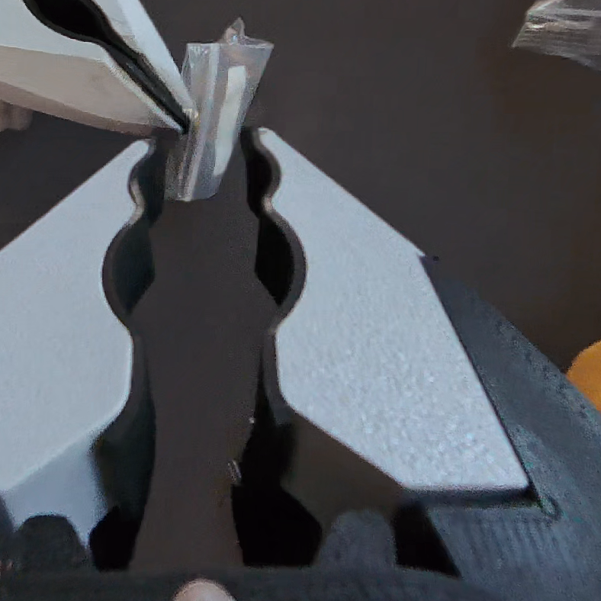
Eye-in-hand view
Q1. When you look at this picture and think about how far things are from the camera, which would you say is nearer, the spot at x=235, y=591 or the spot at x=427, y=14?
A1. spot at x=235, y=591

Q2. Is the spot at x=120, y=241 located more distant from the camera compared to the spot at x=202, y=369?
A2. No

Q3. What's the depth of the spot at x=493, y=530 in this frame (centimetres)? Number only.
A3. 6.9

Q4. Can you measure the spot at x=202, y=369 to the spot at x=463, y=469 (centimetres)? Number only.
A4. 10.8

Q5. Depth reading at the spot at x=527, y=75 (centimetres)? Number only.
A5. 15.4

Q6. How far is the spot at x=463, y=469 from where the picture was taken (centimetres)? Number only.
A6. 7.3

